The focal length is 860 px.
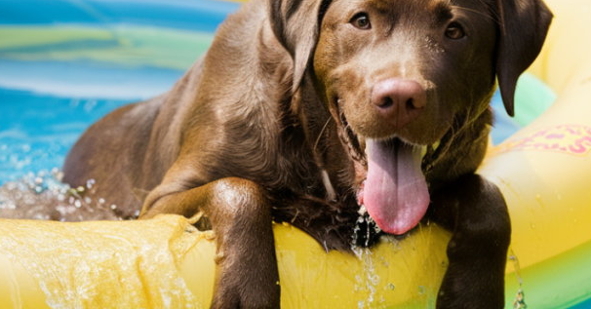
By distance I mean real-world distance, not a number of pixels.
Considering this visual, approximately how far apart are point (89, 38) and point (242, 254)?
4079 millimetres

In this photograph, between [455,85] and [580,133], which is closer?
[455,85]

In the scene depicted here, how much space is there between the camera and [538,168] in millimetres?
2979

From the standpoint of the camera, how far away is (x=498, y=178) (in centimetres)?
290

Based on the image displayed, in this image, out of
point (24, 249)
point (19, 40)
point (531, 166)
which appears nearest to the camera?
point (24, 249)

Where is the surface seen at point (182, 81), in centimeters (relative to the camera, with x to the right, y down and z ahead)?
(-42, -27, 330)

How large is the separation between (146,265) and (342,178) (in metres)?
0.68

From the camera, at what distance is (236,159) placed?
2725 mm

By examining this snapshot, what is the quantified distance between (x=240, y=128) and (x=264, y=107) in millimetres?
100

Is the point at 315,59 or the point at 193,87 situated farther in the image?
the point at 193,87

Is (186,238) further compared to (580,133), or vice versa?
(580,133)

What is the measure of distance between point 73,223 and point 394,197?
93 centimetres

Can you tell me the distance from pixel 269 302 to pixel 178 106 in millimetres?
1099

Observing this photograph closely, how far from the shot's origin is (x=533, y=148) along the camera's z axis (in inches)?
123

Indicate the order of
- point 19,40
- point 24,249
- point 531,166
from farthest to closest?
1. point 19,40
2. point 531,166
3. point 24,249

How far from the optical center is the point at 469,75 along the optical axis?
8.32ft

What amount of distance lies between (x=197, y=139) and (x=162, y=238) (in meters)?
0.50

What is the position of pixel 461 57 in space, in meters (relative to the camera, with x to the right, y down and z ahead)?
(0.49, -0.28, 2.51)

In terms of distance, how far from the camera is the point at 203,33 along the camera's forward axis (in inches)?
237

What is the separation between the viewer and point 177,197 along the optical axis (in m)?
2.70

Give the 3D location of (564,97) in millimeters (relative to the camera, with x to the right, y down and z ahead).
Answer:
(1139, -241, 3611)

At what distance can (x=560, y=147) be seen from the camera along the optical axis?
3.10m

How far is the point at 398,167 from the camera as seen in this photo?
244 cm
